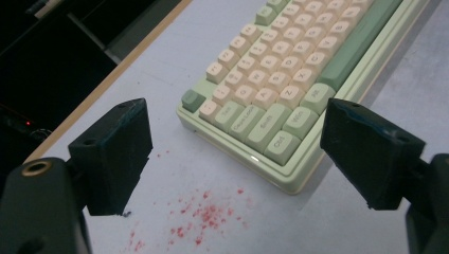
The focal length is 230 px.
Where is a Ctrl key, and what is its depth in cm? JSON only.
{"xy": [192, 100], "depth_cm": 21.8}
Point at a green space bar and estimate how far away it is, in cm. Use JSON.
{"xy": [337, 71], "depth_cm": 17.2}
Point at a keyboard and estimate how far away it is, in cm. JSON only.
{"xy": [306, 55], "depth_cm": 19.6}
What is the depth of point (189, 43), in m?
0.362
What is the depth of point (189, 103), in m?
0.217
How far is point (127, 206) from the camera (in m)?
0.231
